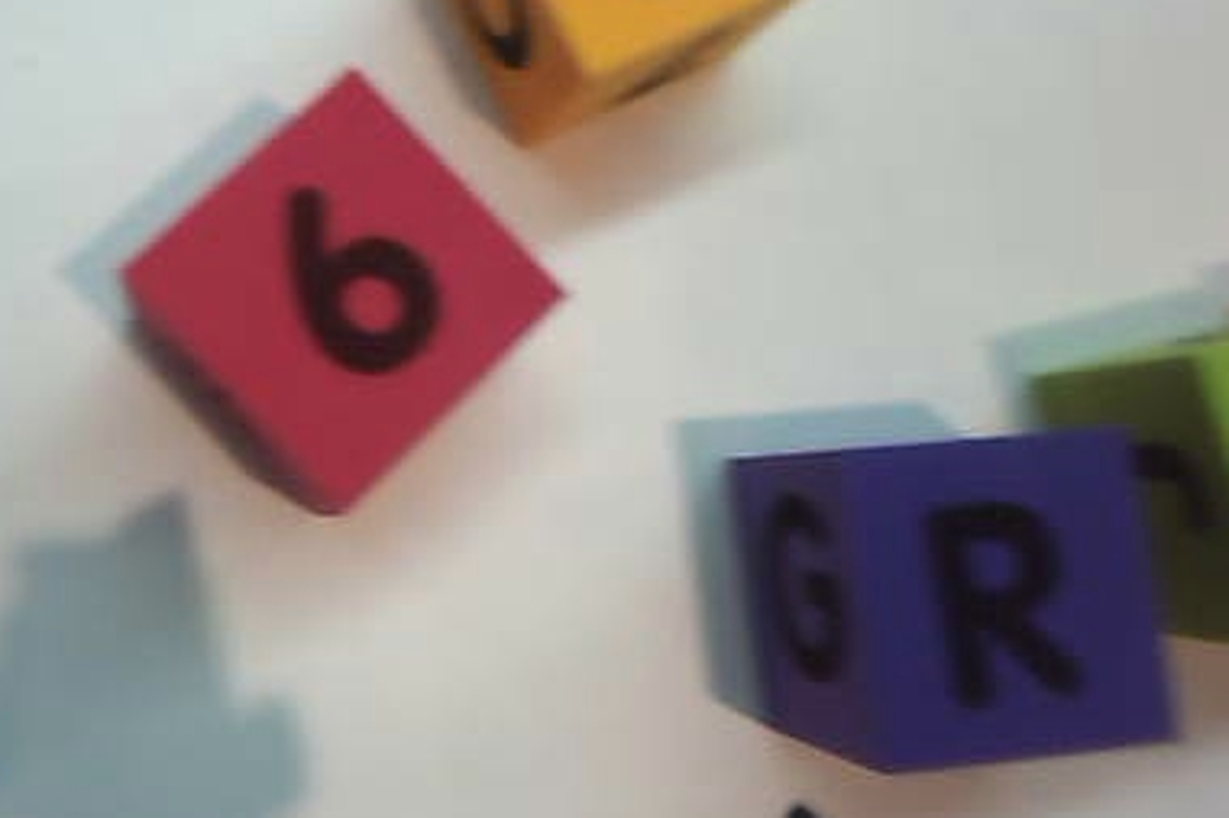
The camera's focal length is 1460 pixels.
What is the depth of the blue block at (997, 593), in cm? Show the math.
True size ~ 6.7 cm
Opposite edges: (753, 622), (1152, 576)
Size in the image = sqrt((1152 - 753)**2 + (622 - 576)**2) = 402 px
Depth = focal length * true size / size in the image = 1460 * 6.7 / 402 = 24.3 cm
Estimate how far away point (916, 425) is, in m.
0.291
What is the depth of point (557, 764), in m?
0.270
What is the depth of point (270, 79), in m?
0.282
